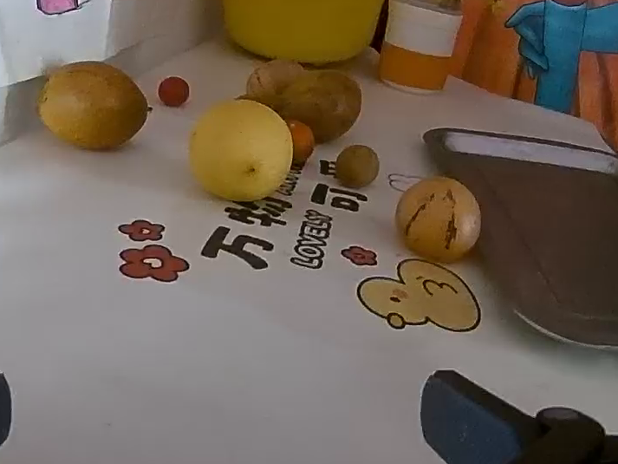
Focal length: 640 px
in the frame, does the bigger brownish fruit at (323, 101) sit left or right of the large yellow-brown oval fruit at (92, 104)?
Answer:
right
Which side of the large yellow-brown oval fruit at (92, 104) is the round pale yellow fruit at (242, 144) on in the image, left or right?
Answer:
right
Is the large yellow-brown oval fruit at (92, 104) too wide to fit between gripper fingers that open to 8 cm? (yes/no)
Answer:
No
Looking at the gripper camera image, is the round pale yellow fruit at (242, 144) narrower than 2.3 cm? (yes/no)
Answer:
No
